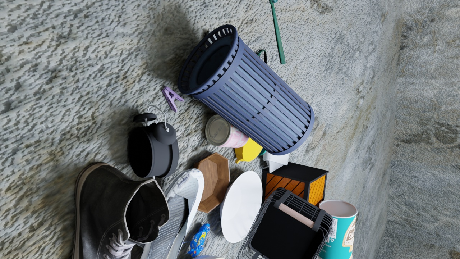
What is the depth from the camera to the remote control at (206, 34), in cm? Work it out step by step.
Opposite edges: (205, 31), (196, 101)
True size parallel to the image plane ≈ 13.6 cm
Apparent size = sqrt((205 - 196)^2 + (101 - 31)^2) = 71 px
Focal length ≈ 330 px
Depth = focal length * true size / apparent size = 330 * 13.6 / 71 = 63.2 cm
